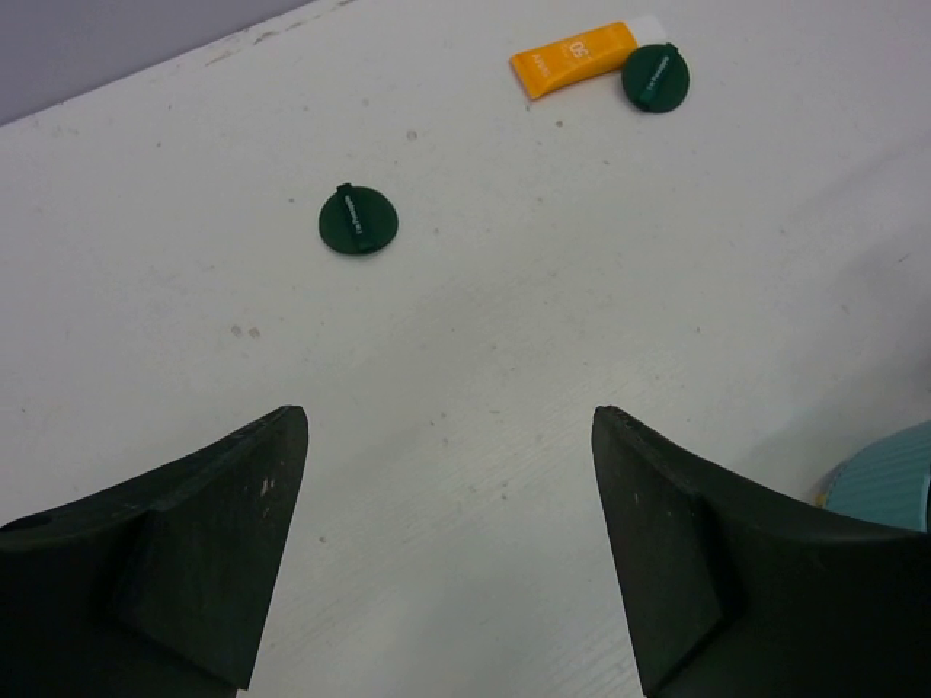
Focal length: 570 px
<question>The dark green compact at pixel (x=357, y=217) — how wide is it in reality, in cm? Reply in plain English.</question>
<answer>The width across the dark green compact at pixel (x=357, y=217) works out to 5.2 centimeters.</answer>
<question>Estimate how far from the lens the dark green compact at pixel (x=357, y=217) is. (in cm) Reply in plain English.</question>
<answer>From the lens, the dark green compact at pixel (x=357, y=217) is about 36.9 centimeters away.</answer>
